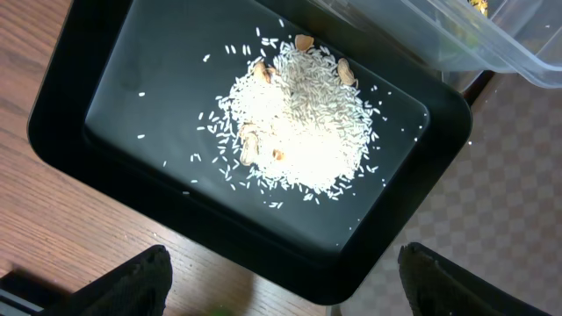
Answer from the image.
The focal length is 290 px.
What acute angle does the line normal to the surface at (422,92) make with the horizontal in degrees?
About 14°.
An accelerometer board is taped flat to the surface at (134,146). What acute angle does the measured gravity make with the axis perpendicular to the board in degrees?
About 1°.
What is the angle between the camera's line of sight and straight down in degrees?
About 13°.
